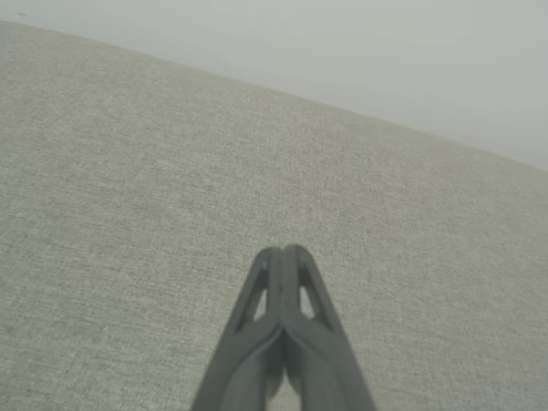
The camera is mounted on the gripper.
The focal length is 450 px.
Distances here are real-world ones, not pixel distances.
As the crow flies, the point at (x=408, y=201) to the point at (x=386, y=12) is 0.34 m.
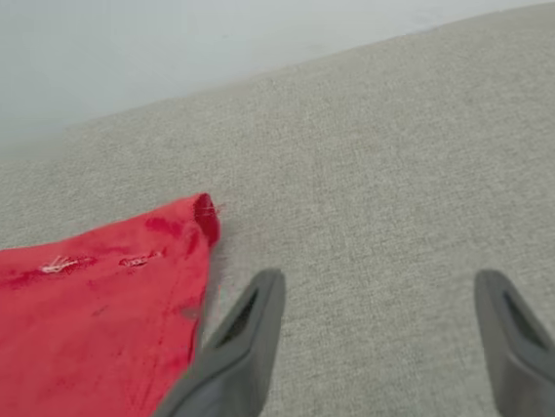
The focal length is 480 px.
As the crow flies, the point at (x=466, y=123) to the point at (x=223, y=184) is 0.14 m.
